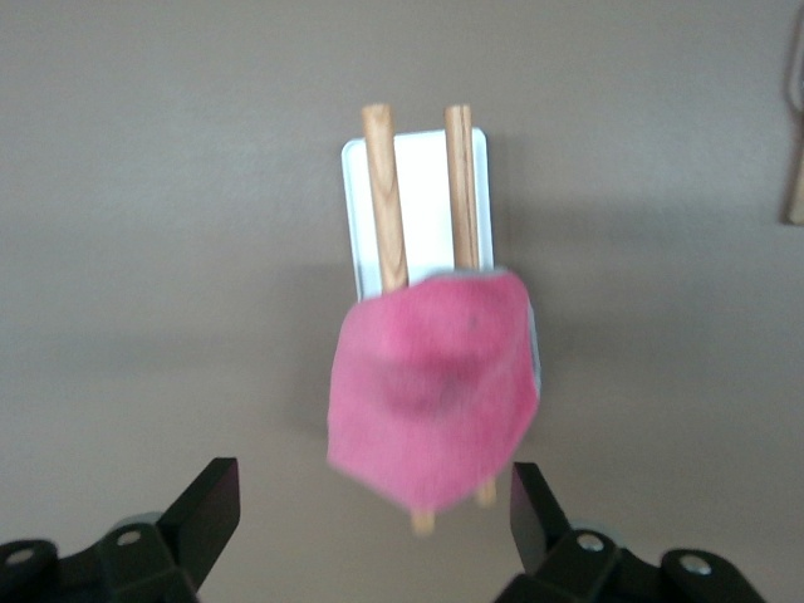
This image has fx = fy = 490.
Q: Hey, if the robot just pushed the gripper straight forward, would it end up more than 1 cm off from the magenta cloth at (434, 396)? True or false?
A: true
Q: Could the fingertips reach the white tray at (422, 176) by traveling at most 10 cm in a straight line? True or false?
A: false
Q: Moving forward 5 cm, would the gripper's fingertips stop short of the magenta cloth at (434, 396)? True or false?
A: true
